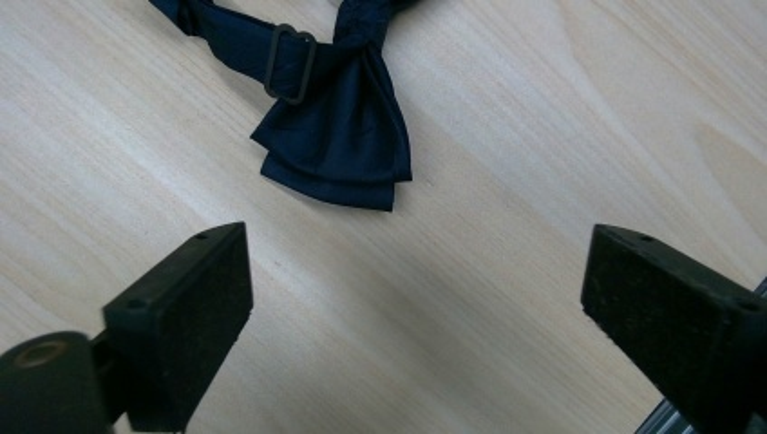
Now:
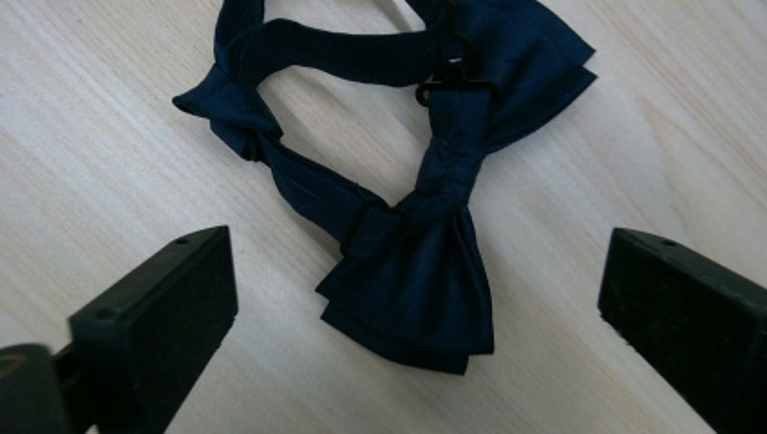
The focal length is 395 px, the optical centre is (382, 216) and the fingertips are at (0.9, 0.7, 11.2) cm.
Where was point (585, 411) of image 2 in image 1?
[514, 250]
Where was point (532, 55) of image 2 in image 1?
out of view
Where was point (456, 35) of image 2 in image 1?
out of view
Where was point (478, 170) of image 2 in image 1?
[388, 23]
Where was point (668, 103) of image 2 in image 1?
out of view
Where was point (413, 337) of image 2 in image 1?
[340, 174]
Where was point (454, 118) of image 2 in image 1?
out of view
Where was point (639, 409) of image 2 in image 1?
[565, 246]
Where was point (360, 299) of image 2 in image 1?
[292, 144]
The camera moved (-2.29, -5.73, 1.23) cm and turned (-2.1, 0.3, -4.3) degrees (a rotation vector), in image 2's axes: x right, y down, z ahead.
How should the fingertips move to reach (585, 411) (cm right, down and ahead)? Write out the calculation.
In image 1: (514, 250)
Lens distortion: small
Without the rotation = (514, 250) rotated by (2.1, -0.3, 4.3) degrees = (509, 245)
Shift in y = 245 - 411 = -166 px
Pixels from centre = 245 - 216 = 29 px
Depth = (focal length * move down - pixels from centre * move ahead) / shift = (395 * (-5.73) - 29 * 1.23) / (-166) = (-2263.35 - 35.67) / (-166) = -2299.02 / (-166) = 13.8 cm
Right of the camera = (x - centre x) * depth / focal length = (585 - 382) * 13.8 / 395 = 7.1 cm
Down from the camera = (y - centre y) * depth / focal length = (411 - 216) * 13.8 / 395 = 6.8 cm
From the fingertips = (right, down, depth) - fingertips = (7.1, 6.8, 13.8) - (0.9, 0.7, 11.2) = (6.2, 6.1, 2.6) cm
Between the fingers? no
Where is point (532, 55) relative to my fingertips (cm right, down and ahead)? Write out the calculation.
In image 1: out of view, so can't triangulate
Depth by eye: about 11.1 cm
Right of the camera = (x - centre x) * depth / focal length = (532 - 382) * 11.1 / 395 = 4.2 cm
Down from the camera = (y - centre y) * depth / focal length = (55 - 216) * 11.1 / 395 = -4.5 cm
From the fingertips = (right, down, depth) - fingertips = (4.2, -4.5, 11.1) - (0.9, 0.7, 11.2) = (3.3, -5.2, -0.1) cm
Between the fingers? no
